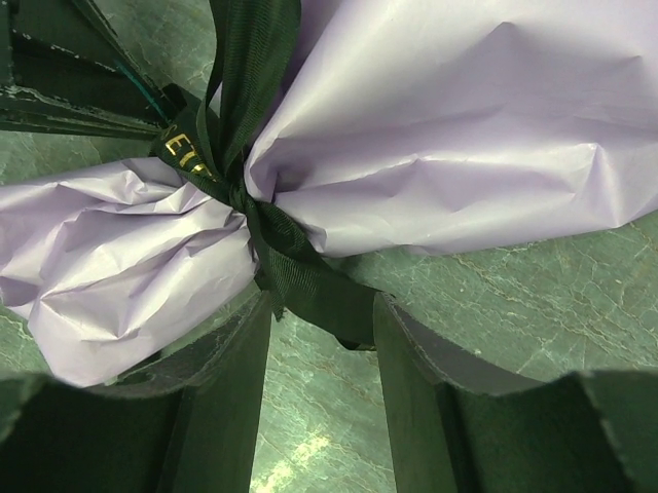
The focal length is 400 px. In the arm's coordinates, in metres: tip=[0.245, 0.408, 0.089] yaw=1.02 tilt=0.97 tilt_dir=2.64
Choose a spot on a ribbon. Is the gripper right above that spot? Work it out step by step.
Ribbon: pixel (204, 144)
Going straight down, the gripper lands at: (325, 302)
Error right in the picture ≈ -0.047 m
Error up in the picture ≈ 0.064 m
Picture right, in the arm's axes = (cos(yaw), sin(yaw)) = (cos(1.02), sin(1.02)) = (0.523, 0.852)
Picture up, in the arm's axes = (-sin(yaw), cos(yaw)) = (-0.852, 0.523)
Move = error right * picture right + error up * picture up = -0.047 * (0.523, 0.852) + 0.064 * (-0.852, 0.523) = (-0.079, -0.007) m
Target = tip + move = (0.245, 0.408) + (-0.079, -0.007) = (0.166, 0.401) m
Distance to move = sqrt((-0.079)^2 + (-0.007)^2) = 0.079 m
Lined up (within 0.02 m)? 0.079 >= 0.02, so no
